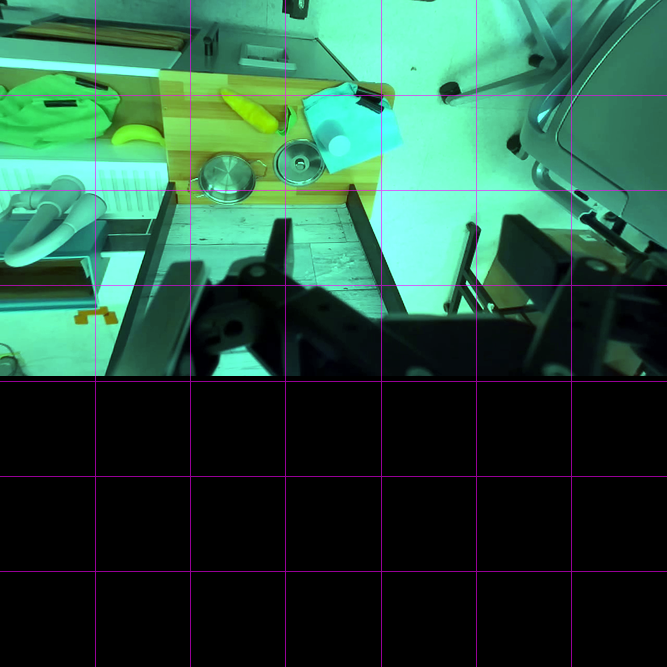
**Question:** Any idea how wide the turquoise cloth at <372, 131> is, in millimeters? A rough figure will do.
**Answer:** 144

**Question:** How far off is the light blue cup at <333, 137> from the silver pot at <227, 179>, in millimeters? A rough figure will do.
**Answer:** 222

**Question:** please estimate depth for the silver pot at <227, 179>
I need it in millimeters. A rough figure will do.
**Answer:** 700

